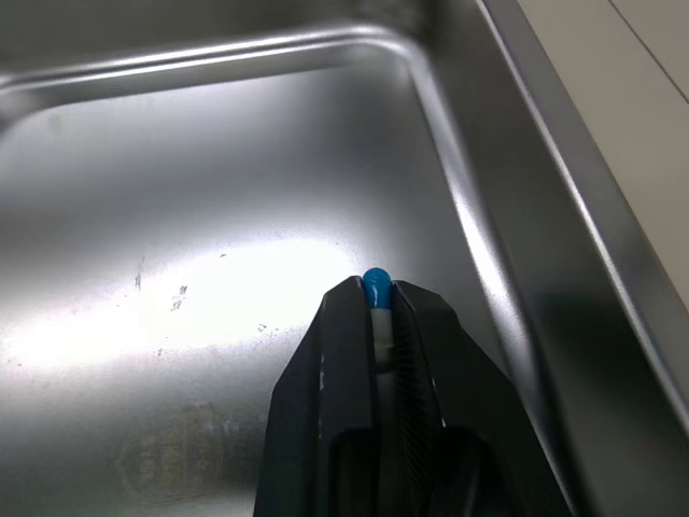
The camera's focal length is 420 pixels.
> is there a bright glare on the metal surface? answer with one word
yes
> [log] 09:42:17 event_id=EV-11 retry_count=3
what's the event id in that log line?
it's EV-11
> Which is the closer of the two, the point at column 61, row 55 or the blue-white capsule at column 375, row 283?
blue-white capsule at column 375, row 283
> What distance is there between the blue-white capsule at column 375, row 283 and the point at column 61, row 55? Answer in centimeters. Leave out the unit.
13.8
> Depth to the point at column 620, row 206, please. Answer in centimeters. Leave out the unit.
8.2
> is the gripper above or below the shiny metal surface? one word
above
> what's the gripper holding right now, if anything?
it's holding a small blue and white object with a rounded blue end between its fingers.
